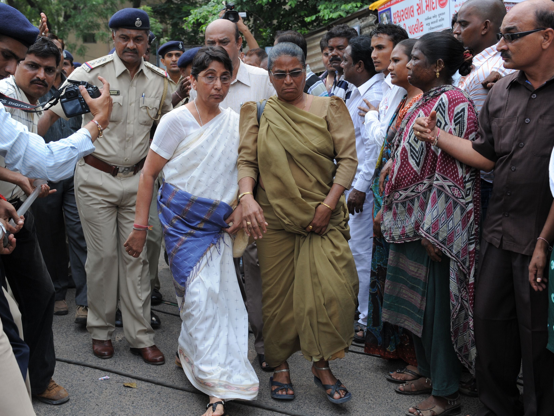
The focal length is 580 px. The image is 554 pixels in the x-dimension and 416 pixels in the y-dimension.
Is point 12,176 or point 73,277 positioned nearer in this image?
point 12,176

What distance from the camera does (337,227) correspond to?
3.77 meters

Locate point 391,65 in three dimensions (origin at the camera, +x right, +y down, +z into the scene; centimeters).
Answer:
(80, -100, 408)

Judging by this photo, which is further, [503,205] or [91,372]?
[91,372]

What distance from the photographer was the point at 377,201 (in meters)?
4.24

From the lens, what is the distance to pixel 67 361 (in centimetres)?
420

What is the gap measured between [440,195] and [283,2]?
11586 millimetres

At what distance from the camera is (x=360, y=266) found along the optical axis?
16.1ft

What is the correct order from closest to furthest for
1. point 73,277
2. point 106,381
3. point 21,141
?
1. point 21,141
2. point 106,381
3. point 73,277

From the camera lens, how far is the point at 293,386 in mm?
3899

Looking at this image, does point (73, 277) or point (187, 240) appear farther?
point (73, 277)

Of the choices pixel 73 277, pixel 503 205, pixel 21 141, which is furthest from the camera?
pixel 73 277

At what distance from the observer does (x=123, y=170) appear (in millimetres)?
4414

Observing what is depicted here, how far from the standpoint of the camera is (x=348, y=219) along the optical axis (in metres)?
4.19

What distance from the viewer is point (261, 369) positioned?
13.7 feet

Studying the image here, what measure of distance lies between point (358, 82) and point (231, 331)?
9.03 feet

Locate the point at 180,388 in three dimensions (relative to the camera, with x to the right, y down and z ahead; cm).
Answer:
(-64, 119, 381)

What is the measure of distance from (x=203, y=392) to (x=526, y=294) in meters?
1.98

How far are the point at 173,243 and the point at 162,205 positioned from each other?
266mm

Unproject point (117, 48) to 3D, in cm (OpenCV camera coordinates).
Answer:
(-125, -125, 448)

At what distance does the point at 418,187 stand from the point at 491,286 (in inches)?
28.4

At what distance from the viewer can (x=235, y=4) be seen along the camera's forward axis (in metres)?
13.5

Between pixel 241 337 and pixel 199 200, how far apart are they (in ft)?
2.94
